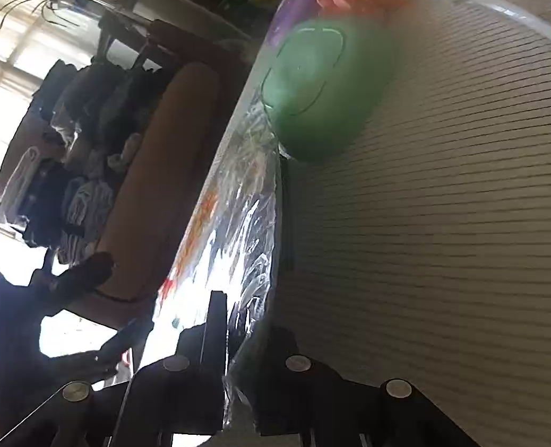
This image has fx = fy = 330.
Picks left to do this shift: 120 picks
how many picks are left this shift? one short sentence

There are 120 picks left this shift.

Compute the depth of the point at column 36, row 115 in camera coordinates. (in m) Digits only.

0.861

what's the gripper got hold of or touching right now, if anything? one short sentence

The gripper has a shiny, crinkly plastic packet between its fingers.

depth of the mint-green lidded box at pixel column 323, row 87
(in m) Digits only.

0.206

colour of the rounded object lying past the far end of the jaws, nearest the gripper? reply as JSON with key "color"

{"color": "green"}

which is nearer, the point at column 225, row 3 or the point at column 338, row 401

point at column 338, row 401

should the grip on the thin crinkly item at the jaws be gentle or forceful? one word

Gentle

